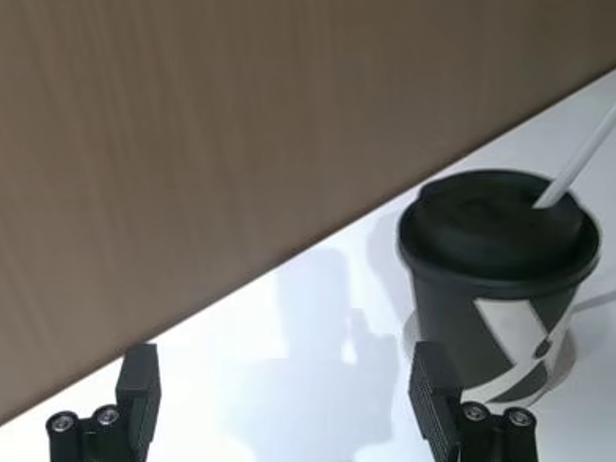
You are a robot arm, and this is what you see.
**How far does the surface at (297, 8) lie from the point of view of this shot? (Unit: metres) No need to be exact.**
0.39 metres

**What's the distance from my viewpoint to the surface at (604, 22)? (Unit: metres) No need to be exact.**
0.68 metres

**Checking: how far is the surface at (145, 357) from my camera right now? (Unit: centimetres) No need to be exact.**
17 centimetres

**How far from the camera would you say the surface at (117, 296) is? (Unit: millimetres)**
373 millimetres

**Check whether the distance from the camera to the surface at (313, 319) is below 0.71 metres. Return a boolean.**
true

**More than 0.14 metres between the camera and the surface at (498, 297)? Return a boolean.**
true

